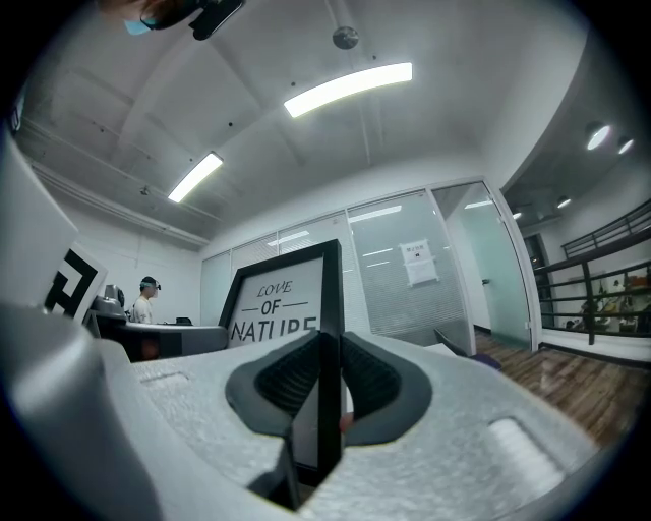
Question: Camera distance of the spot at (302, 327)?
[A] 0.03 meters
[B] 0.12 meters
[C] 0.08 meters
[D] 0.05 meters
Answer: [B]

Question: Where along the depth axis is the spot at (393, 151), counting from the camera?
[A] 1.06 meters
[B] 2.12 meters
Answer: [B]

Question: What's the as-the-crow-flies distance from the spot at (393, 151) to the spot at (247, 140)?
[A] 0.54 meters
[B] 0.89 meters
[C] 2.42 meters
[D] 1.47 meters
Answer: [C]

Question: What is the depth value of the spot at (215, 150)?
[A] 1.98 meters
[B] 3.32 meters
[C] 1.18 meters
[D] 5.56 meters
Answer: [A]

